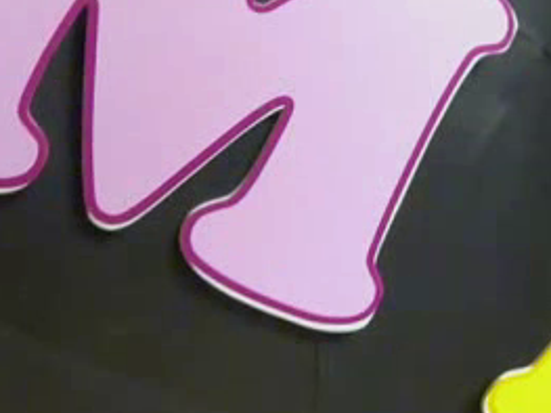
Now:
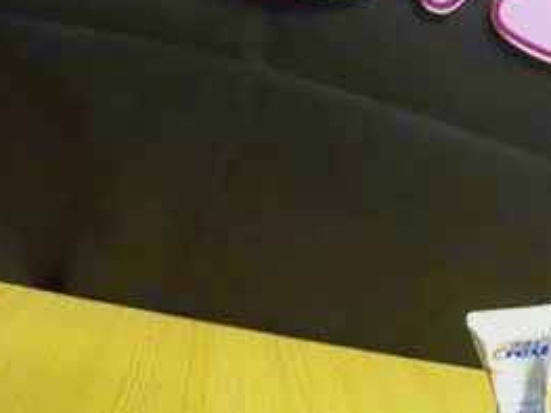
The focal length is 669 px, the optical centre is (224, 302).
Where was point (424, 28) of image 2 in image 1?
[84, 247]
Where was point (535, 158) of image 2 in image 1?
[206, 404]
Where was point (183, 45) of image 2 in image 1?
out of view
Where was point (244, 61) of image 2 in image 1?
out of view
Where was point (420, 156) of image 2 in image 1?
[55, 389]
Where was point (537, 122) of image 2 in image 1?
[215, 364]
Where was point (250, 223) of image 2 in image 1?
out of view
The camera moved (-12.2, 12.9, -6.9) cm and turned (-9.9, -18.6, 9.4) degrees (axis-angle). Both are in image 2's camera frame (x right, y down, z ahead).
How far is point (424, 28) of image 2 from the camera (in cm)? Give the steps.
Match in image 1: (84, 247)
Lens distortion: too large to triangulate
Depth by eye ≈ 45.6 cm
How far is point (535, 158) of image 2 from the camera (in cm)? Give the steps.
Match in image 1: (206, 404)
Lens distortion: too large to triangulate
Depth by eye ≈ 51.3 cm
